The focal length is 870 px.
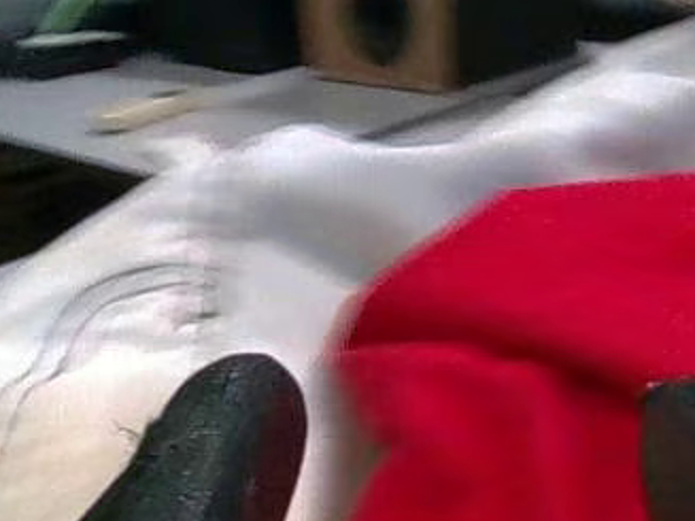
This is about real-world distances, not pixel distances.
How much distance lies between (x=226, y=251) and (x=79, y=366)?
0.183 ft

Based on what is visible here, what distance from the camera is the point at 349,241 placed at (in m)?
0.245

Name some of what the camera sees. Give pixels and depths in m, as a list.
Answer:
- white garment [30, 445]: 0.192 m
- red shirt [615, 294]: 0.182 m

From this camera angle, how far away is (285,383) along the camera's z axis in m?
0.097

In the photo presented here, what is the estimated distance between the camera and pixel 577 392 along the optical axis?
16.8 cm

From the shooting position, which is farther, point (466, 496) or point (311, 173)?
point (311, 173)

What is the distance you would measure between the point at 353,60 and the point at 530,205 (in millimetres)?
865

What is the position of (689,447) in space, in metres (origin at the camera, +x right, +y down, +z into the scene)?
(0.034, 0.019, 0.085)

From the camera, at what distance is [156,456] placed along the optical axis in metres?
0.077

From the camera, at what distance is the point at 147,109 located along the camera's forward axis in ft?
2.949

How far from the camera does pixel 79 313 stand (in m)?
0.235

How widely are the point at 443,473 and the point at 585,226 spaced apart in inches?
2.97

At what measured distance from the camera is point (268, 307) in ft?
0.776

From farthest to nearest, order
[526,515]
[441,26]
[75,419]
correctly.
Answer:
[441,26] → [75,419] → [526,515]

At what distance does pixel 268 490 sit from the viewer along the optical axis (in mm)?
83

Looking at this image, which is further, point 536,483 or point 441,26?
point 441,26

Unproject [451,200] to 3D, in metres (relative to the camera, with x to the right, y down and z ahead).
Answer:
(0.028, -0.015, 0.234)

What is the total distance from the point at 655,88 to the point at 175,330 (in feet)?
0.520
